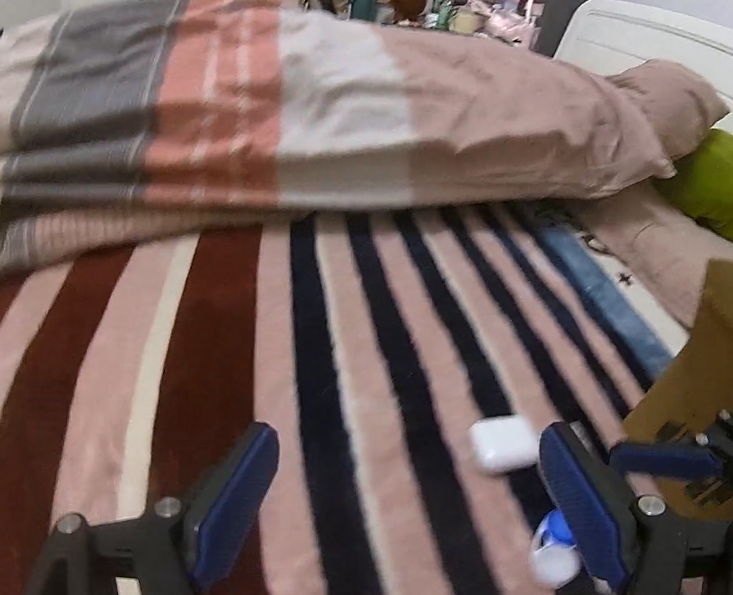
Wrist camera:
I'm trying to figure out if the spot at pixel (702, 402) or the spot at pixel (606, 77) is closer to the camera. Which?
the spot at pixel (702, 402)
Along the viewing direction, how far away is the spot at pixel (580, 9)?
101.5 centimetres
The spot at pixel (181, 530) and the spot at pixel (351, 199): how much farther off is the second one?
39.5 centimetres
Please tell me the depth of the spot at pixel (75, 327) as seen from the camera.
28.1 centimetres
